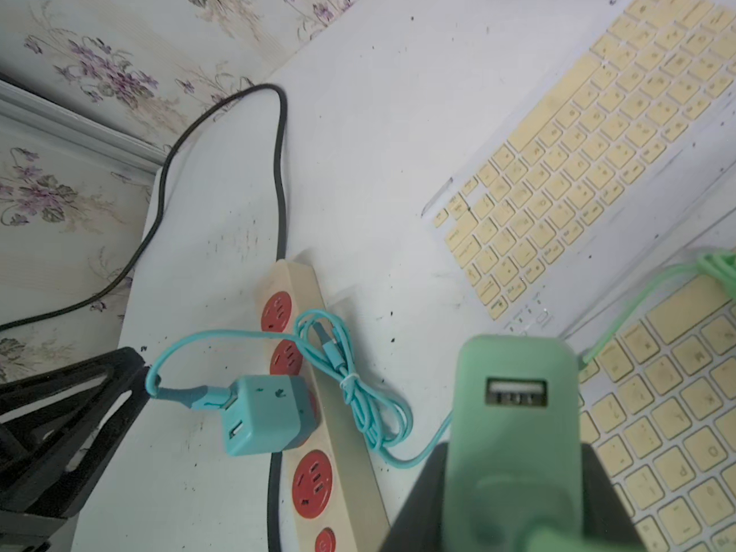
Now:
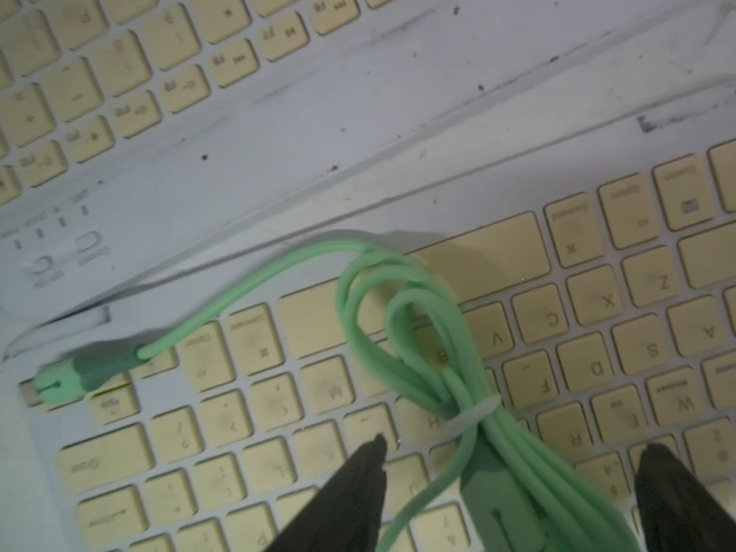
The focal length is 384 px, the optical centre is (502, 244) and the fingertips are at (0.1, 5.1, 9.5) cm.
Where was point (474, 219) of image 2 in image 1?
out of view
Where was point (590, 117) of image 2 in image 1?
out of view
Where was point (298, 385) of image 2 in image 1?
[673, 360]
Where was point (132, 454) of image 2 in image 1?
[587, 428]
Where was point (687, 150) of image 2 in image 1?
out of view
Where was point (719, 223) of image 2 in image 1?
out of view
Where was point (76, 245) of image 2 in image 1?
[537, 320]
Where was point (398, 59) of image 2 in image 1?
[671, 176]
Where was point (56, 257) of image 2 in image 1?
[528, 330]
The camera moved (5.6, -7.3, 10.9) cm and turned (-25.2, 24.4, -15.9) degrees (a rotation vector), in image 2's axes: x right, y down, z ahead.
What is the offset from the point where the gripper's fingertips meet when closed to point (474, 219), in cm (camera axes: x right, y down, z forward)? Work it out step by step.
Match in image 1: out of view, so can't triangulate
Depth ≈ 11.8 cm
Right of the camera = (x - centre x) · depth / focal length = (474 - 502) · 11.8 / 384 = -0.9 cm
Down from the camera = (y - centre y) · depth / focal length = (219 - 244) · 11.8 / 384 = -0.8 cm
From the fingertips = (right, down, depth) - fingertips = (-0.9, -0.8, 11.8) - (0.1, 5.1, 9.5) = (-1.0, -5.9, 2.3) cm
Is that point where the fingertips would close? no
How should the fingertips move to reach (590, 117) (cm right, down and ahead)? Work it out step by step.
Match in image 1: out of view, so can't triangulate
Depth ≈ 11.6 cm
Right of the camera ≈ 2.6 cm
Down from the camera ≈ -3.6 cm
From the fingertips = (right, down, depth) - fingertips = (2.6, -3.6, 11.6) - (0.1, 5.1, 9.5) = (2.5, -8.7, 2.1) cm
Is that point where the fingertips would close? no
